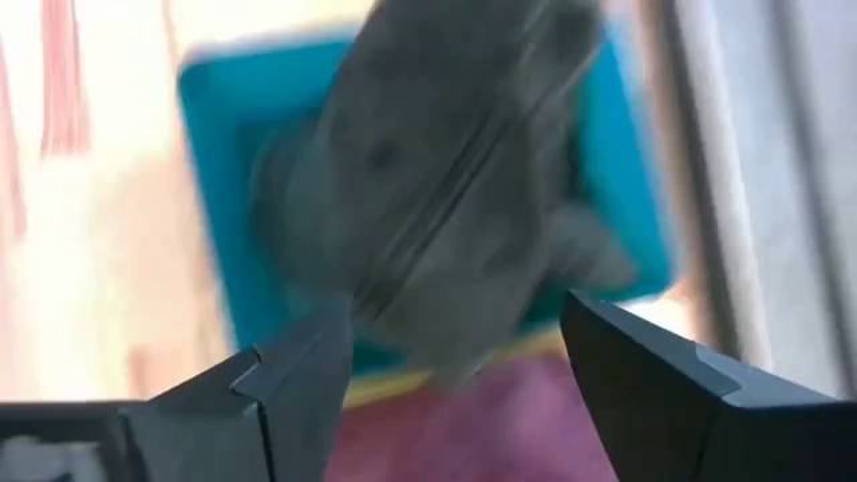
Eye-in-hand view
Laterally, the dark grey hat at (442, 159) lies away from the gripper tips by 4 mm to the left.
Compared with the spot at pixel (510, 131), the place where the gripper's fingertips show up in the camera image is lower.
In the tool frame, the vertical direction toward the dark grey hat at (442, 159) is up.
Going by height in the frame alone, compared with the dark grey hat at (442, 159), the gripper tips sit lower.
